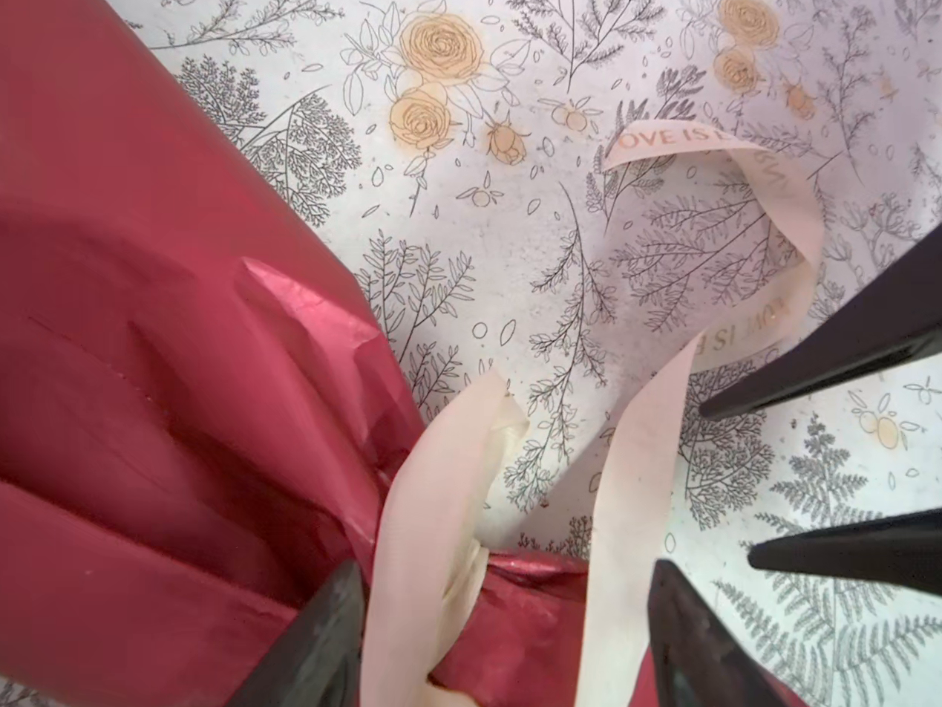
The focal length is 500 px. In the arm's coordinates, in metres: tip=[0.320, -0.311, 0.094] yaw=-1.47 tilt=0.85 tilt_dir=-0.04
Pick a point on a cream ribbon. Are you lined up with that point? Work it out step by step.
Cream ribbon: pixel (674, 136)
Going straight down, the gripper lands at: (479, 562)
Gap right in the picture ≈ 0.099 m
Gap up in the picture ≈ 0.176 m
Picture right, in the arm's axes = (cos(yaw), sin(yaw)) = (cos(-1.47), sin(-1.47)) = (0.101, -0.995)
Picture up, in the arm's axes = (-sin(yaw), cos(yaw)) = (0.995, 0.101)
Move = gap right × picture right + gap up × picture up = 0.099 × (0.101, -0.995) + 0.176 × (0.995, 0.101) = (0.185, -0.081) m
New position = tip + move = (0.320, -0.311) + (0.185, -0.081) = (0.505, -0.392) m
Length of the move = √(0.185² + (-0.081)²) = 0.202 m
Lined up (within 0.02 m)? 0.202 ≥ 0.02, so no
